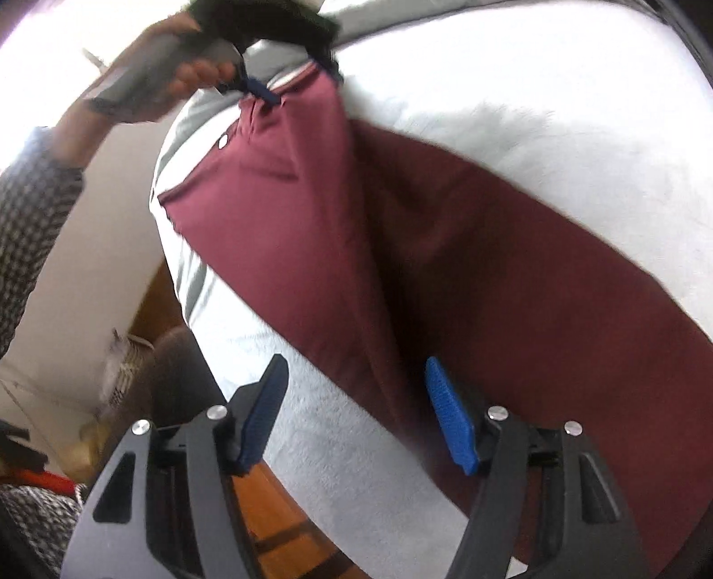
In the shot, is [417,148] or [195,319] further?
[195,319]

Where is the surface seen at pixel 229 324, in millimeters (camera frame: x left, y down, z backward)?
(119, 33, -236)

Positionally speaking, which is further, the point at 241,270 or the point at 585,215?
the point at 241,270

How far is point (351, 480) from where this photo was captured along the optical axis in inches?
5.34

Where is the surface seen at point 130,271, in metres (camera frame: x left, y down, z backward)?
(1.137, -0.096, -1.031)

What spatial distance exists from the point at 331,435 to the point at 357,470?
0.093 feet

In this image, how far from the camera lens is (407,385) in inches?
5.46

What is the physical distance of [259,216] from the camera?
0.250 m

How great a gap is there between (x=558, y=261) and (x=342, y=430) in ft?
0.530

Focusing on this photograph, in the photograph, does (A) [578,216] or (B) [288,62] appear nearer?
(A) [578,216]

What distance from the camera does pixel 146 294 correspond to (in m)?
1.111

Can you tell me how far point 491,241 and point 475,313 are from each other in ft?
0.147

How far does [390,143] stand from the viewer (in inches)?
8.38

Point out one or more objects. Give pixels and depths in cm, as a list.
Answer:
- pants (445, 249): 15.7 cm

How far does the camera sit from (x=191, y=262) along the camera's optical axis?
0.306 meters

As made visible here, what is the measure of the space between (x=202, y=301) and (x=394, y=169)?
242 mm

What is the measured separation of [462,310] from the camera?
5.57 inches

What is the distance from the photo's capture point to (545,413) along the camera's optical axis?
102 millimetres
